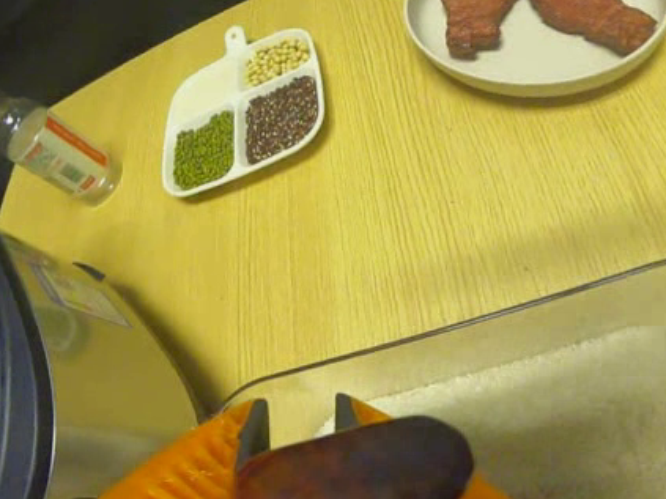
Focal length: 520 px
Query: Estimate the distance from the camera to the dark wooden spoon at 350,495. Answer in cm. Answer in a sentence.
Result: I'd estimate 7 cm.
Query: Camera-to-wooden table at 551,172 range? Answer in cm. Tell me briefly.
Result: About 28 cm.
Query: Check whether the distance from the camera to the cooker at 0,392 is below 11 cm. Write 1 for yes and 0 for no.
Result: 0
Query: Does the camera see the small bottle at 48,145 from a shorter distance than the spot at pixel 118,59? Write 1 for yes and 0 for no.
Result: 1
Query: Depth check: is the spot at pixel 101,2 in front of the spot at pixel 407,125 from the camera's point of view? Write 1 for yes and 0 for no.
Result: 0
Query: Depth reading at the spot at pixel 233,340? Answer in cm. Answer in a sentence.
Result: I'd estimate 34 cm.
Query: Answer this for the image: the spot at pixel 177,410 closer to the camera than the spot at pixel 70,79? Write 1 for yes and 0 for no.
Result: 1
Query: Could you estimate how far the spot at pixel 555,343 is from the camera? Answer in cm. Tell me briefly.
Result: 24 cm, roughly.
